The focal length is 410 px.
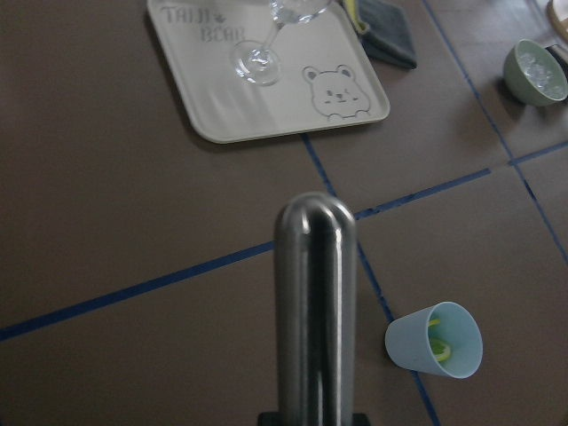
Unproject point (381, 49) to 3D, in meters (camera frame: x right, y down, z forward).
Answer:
(0.153, -0.263, 0.653)

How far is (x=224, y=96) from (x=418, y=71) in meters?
0.362

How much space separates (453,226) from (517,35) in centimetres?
55.4

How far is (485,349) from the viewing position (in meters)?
0.553

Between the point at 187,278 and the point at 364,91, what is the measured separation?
38.4 centimetres

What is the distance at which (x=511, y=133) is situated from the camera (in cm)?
74.5

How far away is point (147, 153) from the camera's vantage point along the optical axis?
0.444m

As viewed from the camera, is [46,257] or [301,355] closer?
[301,355]

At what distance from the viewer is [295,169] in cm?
51.7

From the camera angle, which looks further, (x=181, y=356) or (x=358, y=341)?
(x=358, y=341)

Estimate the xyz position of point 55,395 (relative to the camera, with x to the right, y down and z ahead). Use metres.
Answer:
(-0.190, 0.149, 0.341)

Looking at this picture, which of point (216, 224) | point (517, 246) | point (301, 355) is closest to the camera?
point (301, 355)

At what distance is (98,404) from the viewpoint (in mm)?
351

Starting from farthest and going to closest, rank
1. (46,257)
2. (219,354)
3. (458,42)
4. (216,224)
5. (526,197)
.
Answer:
(458,42)
(526,197)
(216,224)
(219,354)
(46,257)

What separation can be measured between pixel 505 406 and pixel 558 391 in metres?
0.114

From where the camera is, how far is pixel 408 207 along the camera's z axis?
1.897ft

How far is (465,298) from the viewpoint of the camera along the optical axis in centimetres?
56.7

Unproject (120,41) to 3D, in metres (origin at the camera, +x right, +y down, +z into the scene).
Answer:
(-0.189, -0.201, 0.476)

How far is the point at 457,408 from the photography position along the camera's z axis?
50.2 cm

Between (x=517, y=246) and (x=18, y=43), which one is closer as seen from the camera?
(x=18, y=43)

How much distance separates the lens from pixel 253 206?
1.561ft

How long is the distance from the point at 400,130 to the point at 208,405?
0.460 meters

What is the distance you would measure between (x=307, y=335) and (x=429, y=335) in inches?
17.19
